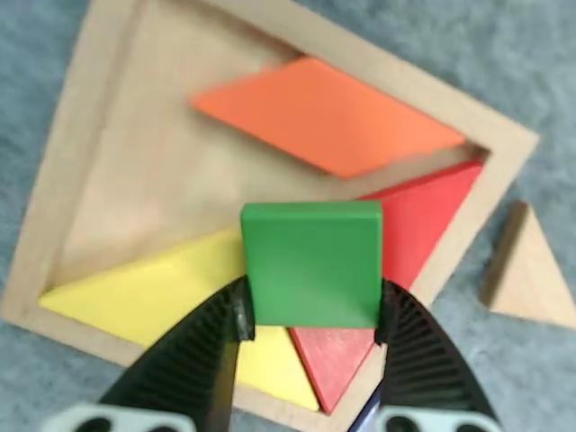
To centre the plain wooden triangle located at (526, 269) in a zoomed-in view, which direction should the image itself be dragged, left or right?
Answer:
left
If the camera had to dodge the red triangle located at (424, 211), which way should it dodge, right or left?
Answer:
left
Suppose the image is cut down the middle and the two halves trade places. Would the yellow triangle located at (153, 292) then sit in the left-hand half?
Answer:
no
Would the square wooden tray located at (81, 180) be right of centre in a horizontally flipped copy of this image?
Answer:
yes
Which appears later when sweeping across the photo from right to left, the green square or the red triangle located at (424, 211)?
Answer:
the green square
If the square wooden tray located at (81, 180) were pushed to the left in the image, would it end up nearer the photo's centre?
Answer:
no
